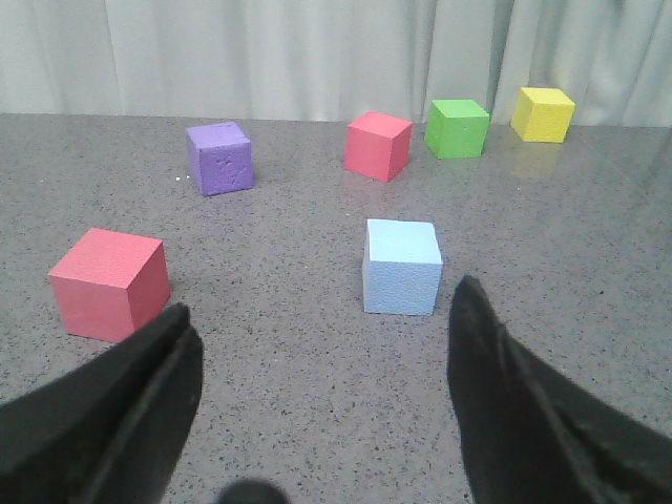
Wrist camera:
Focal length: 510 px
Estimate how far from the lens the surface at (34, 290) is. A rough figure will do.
About 18 inches from the camera.
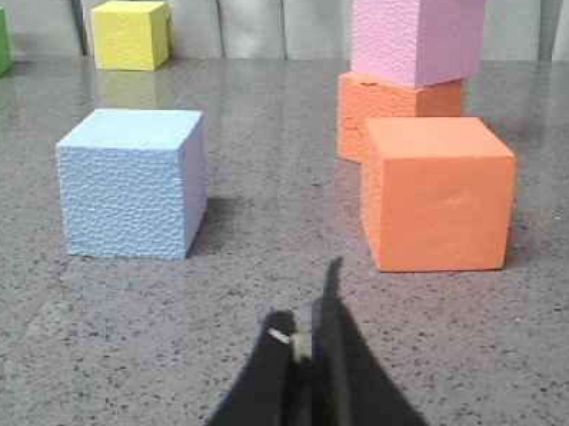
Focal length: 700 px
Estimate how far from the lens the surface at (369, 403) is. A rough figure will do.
About 3 inches from the camera.
